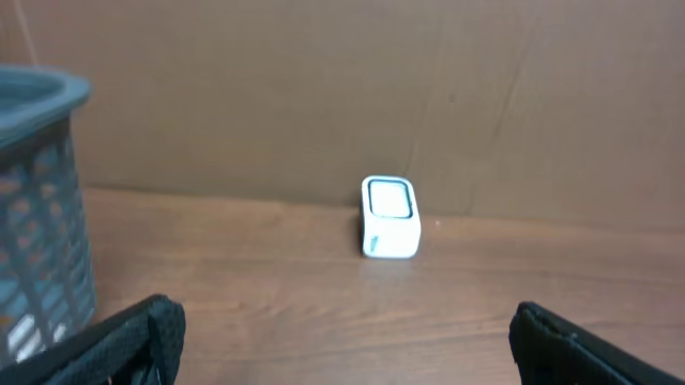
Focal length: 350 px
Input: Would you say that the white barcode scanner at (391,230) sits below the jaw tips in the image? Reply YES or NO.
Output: NO.
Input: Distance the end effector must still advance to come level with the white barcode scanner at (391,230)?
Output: Approximately 38.8 centimeters.
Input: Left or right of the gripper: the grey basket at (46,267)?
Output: Left.
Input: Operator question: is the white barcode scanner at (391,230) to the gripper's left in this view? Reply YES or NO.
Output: NO.
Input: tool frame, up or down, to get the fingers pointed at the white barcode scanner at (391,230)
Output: Down.
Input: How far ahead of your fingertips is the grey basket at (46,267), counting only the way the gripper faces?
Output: Approximately 15.7 centimeters.
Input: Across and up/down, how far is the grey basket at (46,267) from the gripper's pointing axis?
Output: Left 24.8 centimeters / down 10.9 centimeters.
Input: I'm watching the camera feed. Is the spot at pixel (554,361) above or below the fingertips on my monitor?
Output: Below.
